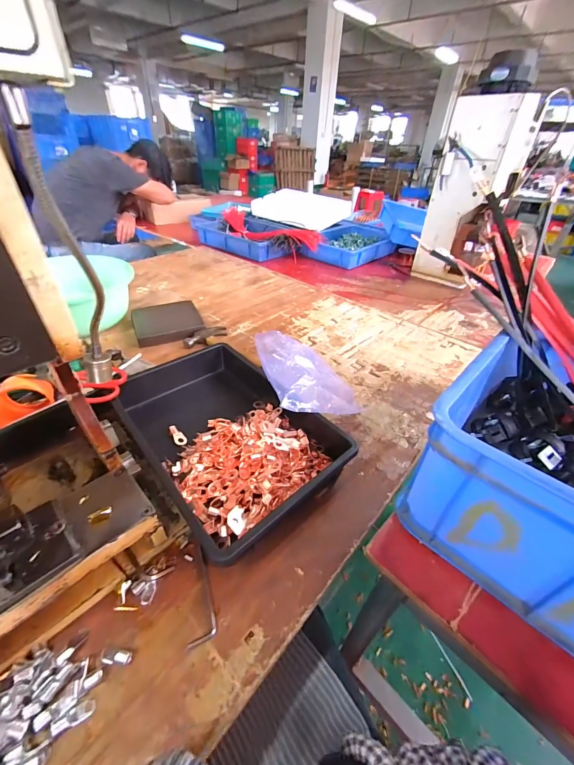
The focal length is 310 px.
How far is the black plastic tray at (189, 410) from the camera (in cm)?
52.2
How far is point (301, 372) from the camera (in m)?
0.56
